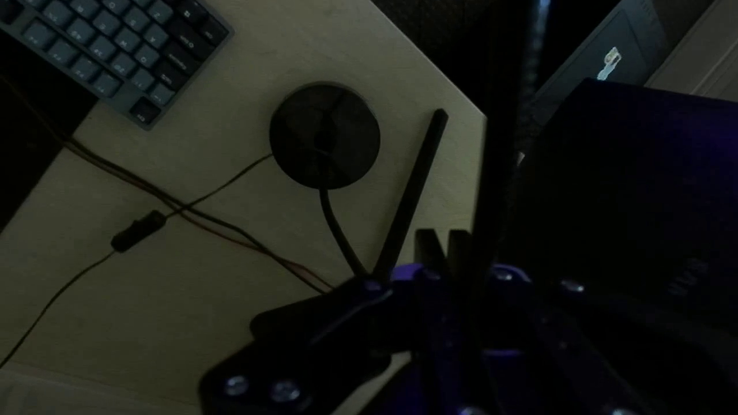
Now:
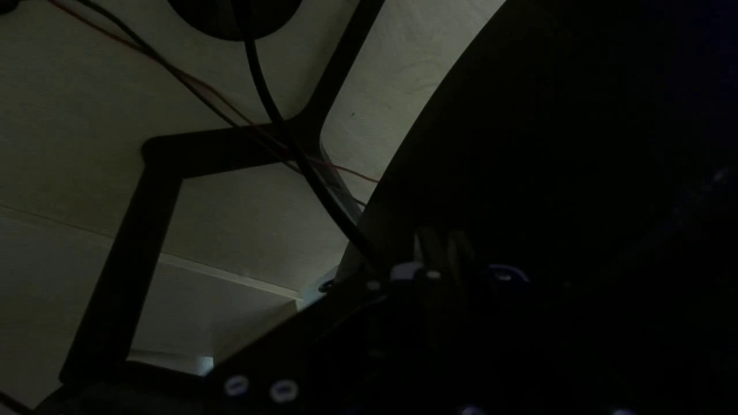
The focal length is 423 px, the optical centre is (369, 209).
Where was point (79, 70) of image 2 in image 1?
[214, 271]
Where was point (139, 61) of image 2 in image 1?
[255, 257]
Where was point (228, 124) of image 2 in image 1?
[318, 292]
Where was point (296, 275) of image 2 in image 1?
out of view
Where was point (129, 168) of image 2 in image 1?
[239, 343]
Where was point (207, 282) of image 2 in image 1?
out of view
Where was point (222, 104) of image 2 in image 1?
[312, 278]
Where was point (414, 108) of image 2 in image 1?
hidden
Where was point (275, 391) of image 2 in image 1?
on the gripper
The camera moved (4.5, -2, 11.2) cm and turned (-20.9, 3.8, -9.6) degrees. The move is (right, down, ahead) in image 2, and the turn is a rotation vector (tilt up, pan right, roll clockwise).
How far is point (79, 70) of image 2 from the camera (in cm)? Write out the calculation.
In image 1: (214, 271)
Lens distortion: small
With the camera's turn undone = (214, 271) rotated by (20.9, -3.8, 9.6) degrees = (181, 84)
Parallax in x = 181 - 79 = 102 px
Pixels from centre = 181 - 369 = -188 px
Depth = (focal length × move right - pixels from centre × move ahead) / parallax = (423 × 4.5 - (-188) × 11.2) / 102 = (1903.5 - (-2105.6)) / 102 = 4009.1 / 102 = 39.3 cm
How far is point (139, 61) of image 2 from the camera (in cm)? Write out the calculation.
In image 1: (255, 257)
Lens distortion: small
With the camera's turn undone = (255, 257) rotated by (20.9, -3.8, 9.6) degrees = (226, 76)
Parallax in x = 226 - 139 = 87 px
Pixels from centre = 226 - 369 = -143 px
Depth = (focal length × move right - pixels from centre × move ahead) / parallax = (423 × 4.5 - (-143) × 11.2) / 87 = (1903.5 - (-1601.6)) / 87 = 3505.1 / 87 = 40.3 cm
